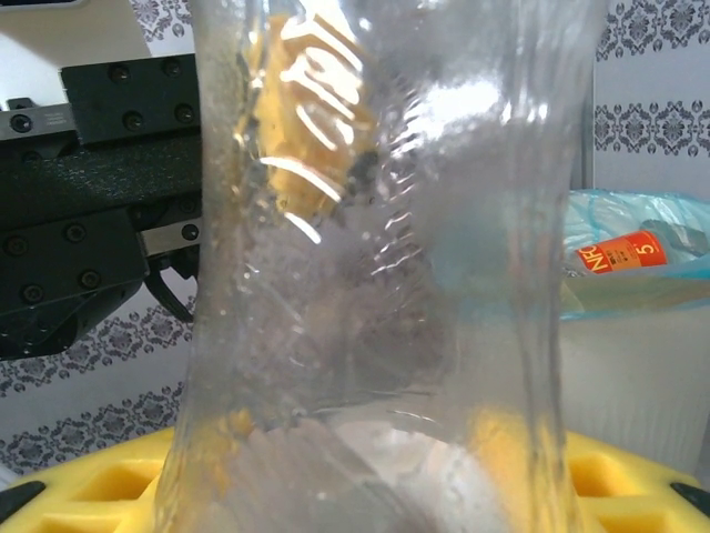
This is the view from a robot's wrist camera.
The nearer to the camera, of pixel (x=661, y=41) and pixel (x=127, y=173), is pixel (x=127, y=173).
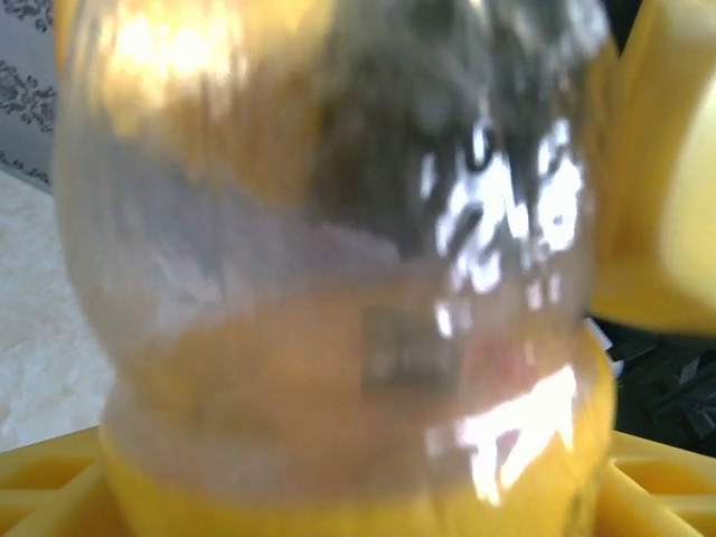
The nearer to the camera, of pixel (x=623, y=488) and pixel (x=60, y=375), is pixel (x=623, y=488).
